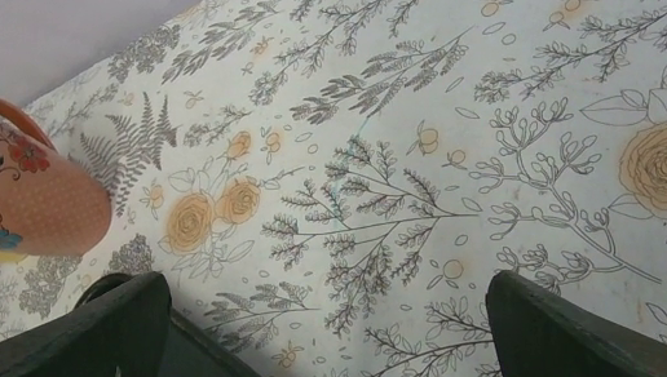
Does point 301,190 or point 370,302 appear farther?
point 301,190

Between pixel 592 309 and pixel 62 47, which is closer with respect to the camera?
pixel 592 309

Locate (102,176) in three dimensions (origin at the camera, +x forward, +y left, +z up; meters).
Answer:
(0.415, 0.171, 0.009)

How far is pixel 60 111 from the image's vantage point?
482 millimetres

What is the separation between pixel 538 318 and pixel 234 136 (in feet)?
0.887

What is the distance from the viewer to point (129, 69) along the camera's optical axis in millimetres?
447

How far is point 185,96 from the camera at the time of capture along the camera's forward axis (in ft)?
1.299

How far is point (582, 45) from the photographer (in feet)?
0.834

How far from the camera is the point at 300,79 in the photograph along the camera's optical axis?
1.121ft

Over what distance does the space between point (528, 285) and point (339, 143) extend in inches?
7.55

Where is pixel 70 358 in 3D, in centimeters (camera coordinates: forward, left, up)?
(9.2, 4.4, -2.9)

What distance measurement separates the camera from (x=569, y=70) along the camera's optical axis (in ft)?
0.832

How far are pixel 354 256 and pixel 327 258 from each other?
0.052 ft

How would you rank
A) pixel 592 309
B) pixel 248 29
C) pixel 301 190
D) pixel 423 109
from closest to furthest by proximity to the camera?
pixel 592 309 → pixel 423 109 → pixel 301 190 → pixel 248 29

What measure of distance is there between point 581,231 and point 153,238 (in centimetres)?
25.7

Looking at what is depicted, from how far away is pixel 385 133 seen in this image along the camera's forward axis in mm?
294

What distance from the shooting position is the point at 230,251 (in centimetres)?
32.2

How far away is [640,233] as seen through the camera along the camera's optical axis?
214 millimetres

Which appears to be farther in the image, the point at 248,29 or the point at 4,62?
the point at 4,62

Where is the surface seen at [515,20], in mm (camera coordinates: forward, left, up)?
(278, -89, 82)

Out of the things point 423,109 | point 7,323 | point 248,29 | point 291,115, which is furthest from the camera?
point 7,323

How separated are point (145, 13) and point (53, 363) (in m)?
0.407

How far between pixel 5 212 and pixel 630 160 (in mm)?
328
